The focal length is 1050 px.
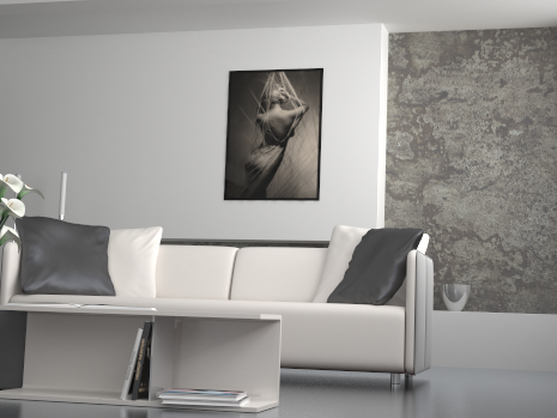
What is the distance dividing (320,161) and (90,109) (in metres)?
1.95

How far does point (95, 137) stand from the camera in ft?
27.4

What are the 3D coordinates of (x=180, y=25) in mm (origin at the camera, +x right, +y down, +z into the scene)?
(-756, -1412, 8093)

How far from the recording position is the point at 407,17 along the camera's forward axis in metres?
7.64

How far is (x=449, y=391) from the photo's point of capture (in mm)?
4813

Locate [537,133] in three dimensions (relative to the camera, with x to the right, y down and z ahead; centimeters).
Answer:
(190, -55, 769)

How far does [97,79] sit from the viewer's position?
27.6 ft

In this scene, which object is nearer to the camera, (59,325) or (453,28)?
(59,325)

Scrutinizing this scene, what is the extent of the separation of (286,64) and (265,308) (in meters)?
3.11

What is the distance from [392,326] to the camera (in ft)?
16.9

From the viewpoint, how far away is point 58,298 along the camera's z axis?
220 inches

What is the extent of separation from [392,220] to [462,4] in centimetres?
170

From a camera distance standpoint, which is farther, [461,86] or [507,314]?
[461,86]

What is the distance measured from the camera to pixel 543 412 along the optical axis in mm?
3803

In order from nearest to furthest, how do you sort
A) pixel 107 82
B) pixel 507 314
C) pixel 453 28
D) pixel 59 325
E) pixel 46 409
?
pixel 46 409 < pixel 59 325 < pixel 507 314 < pixel 453 28 < pixel 107 82

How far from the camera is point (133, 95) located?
27.3ft

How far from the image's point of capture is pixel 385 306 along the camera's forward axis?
17.1ft

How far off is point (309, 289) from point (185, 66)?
2963 millimetres

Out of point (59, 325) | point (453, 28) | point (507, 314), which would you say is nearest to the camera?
point (59, 325)

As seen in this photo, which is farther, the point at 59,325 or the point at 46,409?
the point at 59,325

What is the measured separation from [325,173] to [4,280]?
2880 millimetres

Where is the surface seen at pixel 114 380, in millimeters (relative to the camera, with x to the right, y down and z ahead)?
(-592, 617, 3832)

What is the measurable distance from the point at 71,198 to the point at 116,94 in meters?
0.90
